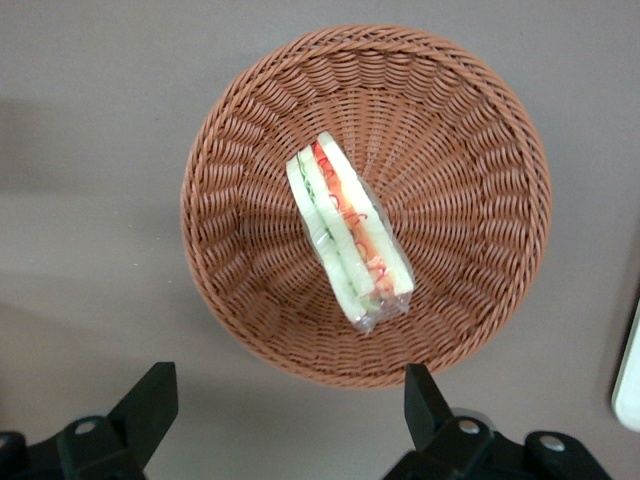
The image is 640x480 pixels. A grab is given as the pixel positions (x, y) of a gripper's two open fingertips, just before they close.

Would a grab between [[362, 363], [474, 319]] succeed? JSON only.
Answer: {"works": false, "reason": "misses"}

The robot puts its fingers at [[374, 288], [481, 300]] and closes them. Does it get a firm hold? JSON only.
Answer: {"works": false, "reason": "finger_hits_object"}

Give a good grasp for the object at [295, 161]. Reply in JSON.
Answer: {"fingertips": [[307, 271], [424, 257]]}

